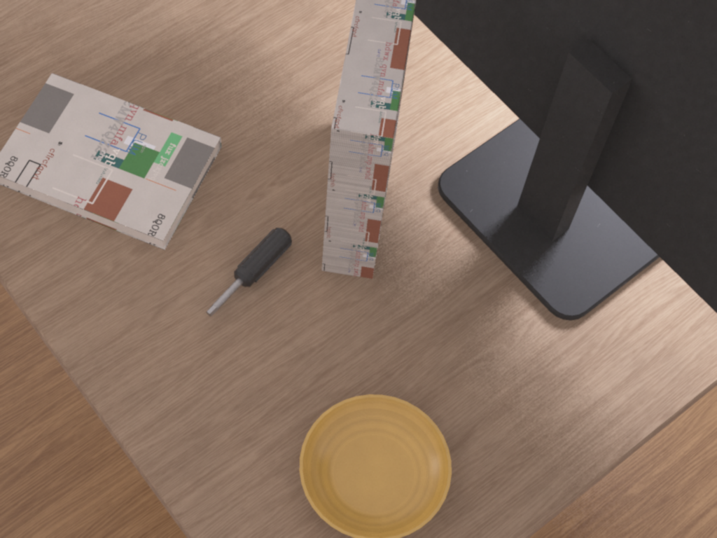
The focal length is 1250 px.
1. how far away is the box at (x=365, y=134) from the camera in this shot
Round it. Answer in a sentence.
The camera sees the box at (x=365, y=134) at a depth of 4 ft.
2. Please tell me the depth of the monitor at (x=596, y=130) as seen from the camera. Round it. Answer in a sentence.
Along the camera's viewing axis, the monitor at (x=596, y=130) is 4 ft out.
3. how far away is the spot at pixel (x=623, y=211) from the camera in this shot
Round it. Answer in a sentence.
The spot at pixel (x=623, y=211) lies at roughly 4 ft from the camera.
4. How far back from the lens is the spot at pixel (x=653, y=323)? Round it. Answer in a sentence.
From the lens, the spot at pixel (x=653, y=323) is about 4 ft away.
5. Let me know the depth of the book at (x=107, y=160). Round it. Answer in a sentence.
The image puts the book at (x=107, y=160) at a depth of 4 ft.
